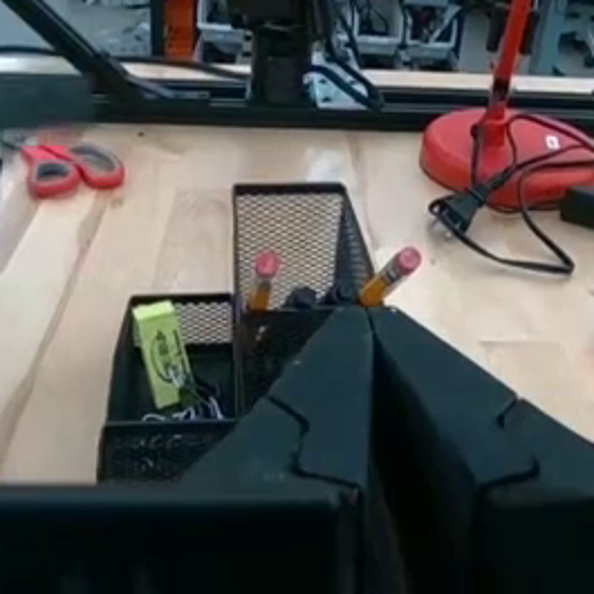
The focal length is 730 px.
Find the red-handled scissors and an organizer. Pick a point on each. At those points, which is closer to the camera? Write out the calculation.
Red-handled scissors: pixel (68, 164), depth ≈ 56.0 cm
Organizer: pixel (151, 451), depth ≈ 27.3 cm
Comparison: 27.3 < 56.0
Closer: organizer
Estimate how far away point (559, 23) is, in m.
2.50
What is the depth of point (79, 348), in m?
0.38
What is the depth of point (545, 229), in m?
0.52
